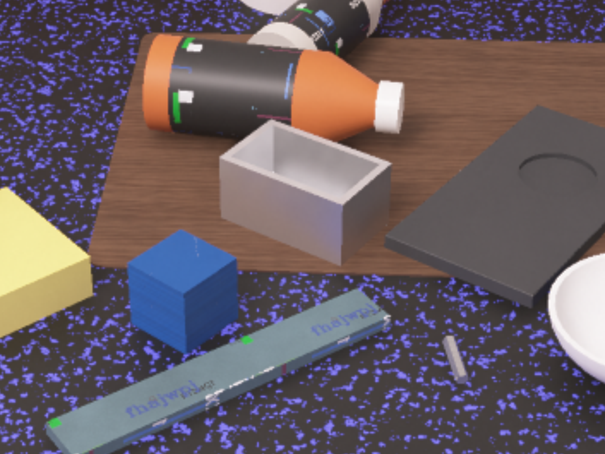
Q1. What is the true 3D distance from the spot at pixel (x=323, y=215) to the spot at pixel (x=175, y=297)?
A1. 10.5cm

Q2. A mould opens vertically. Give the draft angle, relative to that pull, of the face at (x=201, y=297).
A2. 0°

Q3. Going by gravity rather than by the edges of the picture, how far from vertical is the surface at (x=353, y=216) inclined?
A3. 0°

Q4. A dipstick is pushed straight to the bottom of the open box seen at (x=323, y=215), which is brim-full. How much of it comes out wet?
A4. 3.5cm

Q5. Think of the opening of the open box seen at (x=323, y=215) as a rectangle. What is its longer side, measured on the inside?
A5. 7.1cm

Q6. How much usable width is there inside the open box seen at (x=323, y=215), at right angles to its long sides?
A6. 4.0cm

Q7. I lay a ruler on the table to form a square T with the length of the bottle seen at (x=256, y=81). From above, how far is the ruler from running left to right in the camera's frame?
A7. 79°

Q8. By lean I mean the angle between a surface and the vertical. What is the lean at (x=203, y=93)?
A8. 24°

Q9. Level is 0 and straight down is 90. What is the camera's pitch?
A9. 35°

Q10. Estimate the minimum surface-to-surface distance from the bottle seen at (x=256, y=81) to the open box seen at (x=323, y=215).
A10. 1.6cm

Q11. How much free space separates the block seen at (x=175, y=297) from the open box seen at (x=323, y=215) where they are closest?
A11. 6.2cm

